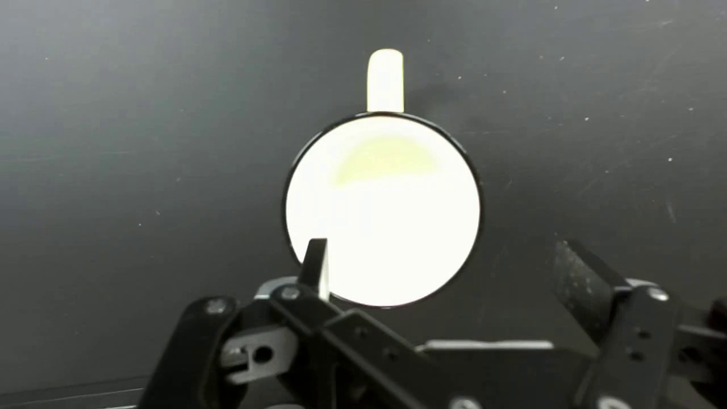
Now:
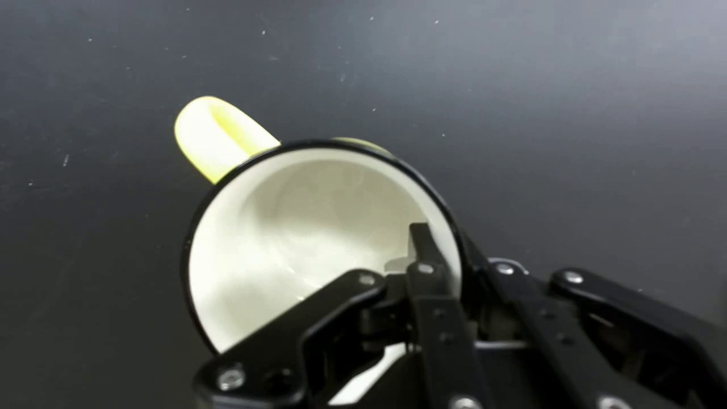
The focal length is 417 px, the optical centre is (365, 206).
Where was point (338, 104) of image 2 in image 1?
out of view
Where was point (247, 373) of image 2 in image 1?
on the gripper
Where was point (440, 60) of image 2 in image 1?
out of view
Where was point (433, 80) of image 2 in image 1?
out of view
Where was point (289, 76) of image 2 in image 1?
[691, 30]
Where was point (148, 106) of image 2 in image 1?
[538, 117]
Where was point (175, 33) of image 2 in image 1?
[553, 31]
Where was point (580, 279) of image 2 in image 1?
on the gripper
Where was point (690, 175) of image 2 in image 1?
out of view
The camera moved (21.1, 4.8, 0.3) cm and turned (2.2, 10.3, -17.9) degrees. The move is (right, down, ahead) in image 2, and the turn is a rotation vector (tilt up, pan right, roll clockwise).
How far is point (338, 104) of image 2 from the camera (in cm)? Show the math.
Same point in image 1: out of view, so can't triangulate
Depth by eye ≈ 27.3 cm
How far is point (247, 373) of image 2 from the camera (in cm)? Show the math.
Same point in image 1: it moves with the camera, so can't triangulate
Depth by eye ≈ 8.5 cm
